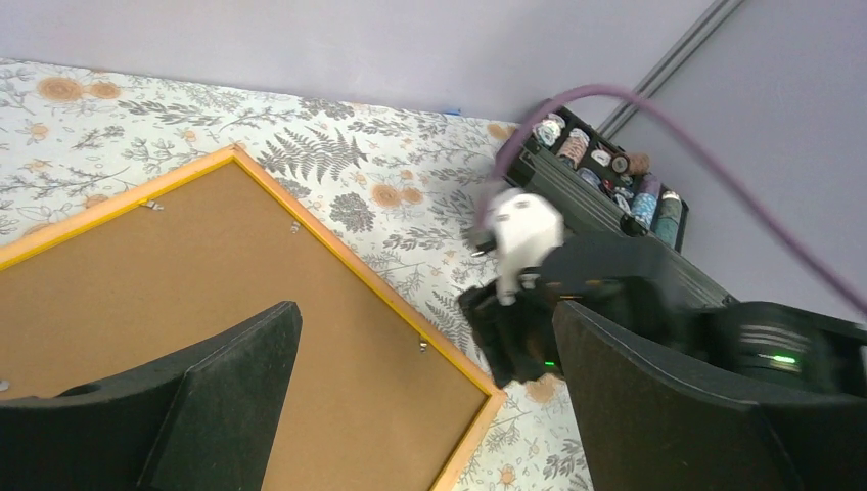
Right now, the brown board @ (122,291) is 38.8cm from the gripper tips.
